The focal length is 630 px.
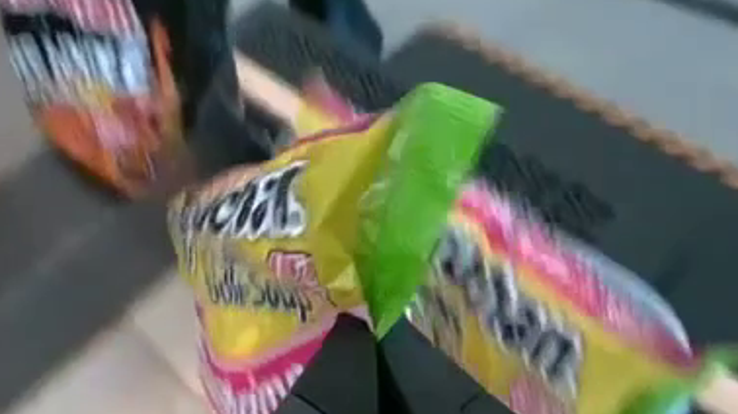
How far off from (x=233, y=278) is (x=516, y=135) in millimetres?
1263

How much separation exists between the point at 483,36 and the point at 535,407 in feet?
4.921

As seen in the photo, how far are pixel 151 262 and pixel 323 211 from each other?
7.15 inches

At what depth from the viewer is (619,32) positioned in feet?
4.987

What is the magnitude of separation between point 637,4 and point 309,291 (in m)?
1.655

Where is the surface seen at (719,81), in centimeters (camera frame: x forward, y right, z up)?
(140.5, 72.3, 26.0)

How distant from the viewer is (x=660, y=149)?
1.290 m

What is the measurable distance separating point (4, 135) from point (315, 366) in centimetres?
31.4

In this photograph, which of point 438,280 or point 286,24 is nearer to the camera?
point 438,280

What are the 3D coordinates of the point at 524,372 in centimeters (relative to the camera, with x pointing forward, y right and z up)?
(14.9, 3.5, -3.8)

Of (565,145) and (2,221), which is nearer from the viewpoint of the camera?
(2,221)

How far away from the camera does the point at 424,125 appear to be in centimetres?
10.5

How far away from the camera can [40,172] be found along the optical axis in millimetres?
330

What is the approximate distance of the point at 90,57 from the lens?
25.3 cm

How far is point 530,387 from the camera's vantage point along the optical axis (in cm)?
14.8

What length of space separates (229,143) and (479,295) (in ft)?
0.474

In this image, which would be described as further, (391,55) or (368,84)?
(391,55)

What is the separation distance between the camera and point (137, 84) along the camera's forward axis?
248 mm

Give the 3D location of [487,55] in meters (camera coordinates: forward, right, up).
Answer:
(1.500, 0.265, 0.344)

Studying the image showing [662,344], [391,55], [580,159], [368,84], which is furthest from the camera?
[391,55]

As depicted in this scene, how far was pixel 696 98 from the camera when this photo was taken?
4.537 ft

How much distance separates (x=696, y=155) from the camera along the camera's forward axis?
50.87 inches

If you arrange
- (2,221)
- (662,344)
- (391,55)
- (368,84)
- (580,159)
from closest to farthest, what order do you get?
1. (662,344)
2. (2,221)
3. (368,84)
4. (580,159)
5. (391,55)
